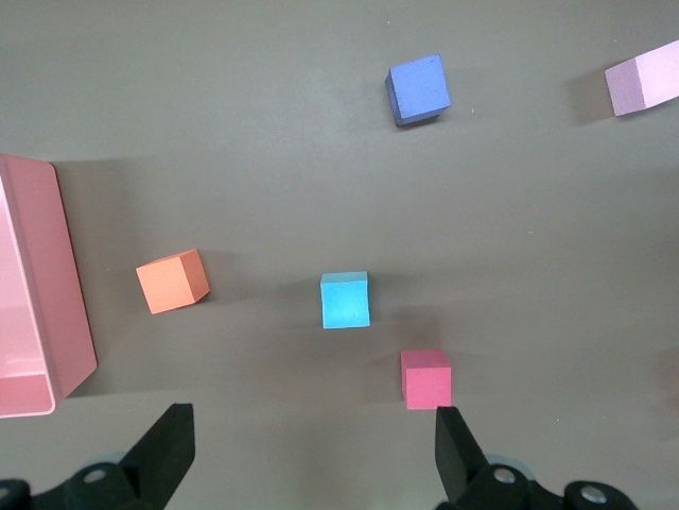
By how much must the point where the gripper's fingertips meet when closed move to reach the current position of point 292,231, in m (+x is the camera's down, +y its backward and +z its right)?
(-0.101, -0.395, -0.058)

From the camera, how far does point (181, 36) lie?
0.517 metres

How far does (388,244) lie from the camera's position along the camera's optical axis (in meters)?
0.561

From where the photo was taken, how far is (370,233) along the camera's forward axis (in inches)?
21.97

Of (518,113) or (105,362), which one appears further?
(105,362)

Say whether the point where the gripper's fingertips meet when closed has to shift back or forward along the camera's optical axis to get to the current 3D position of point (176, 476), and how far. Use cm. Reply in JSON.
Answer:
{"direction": "back", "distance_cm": 3.1}

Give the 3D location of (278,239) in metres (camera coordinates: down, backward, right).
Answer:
(-0.027, -0.562, -0.088)

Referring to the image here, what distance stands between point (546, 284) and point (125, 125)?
60.7cm

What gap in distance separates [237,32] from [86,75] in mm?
205

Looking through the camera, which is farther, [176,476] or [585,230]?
[585,230]

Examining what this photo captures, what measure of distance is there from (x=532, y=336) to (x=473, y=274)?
0.125 metres

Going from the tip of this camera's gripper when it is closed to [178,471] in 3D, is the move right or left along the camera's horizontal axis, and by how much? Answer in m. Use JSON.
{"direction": "left", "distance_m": 0.044}

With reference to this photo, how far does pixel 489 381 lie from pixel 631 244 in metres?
0.270

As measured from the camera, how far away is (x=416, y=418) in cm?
60.6

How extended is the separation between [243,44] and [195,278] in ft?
1.007

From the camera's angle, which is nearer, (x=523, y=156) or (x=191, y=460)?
(x=191, y=460)

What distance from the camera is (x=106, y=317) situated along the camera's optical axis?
1.928 ft

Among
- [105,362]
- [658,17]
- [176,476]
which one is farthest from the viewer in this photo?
[105,362]

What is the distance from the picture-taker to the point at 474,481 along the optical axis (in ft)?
0.345

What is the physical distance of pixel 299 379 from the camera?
59.9cm

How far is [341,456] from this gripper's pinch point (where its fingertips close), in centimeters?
51.3

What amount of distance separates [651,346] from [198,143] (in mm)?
689

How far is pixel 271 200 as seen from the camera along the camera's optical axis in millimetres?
552

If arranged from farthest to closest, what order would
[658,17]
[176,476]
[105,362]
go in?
[105,362] > [658,17] > [176,476]

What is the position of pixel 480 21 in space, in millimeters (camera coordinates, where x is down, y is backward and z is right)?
(-296, -508, 171)

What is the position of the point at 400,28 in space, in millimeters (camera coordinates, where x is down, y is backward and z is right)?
(-290, -511, 72)

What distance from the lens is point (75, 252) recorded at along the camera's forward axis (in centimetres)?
57.1
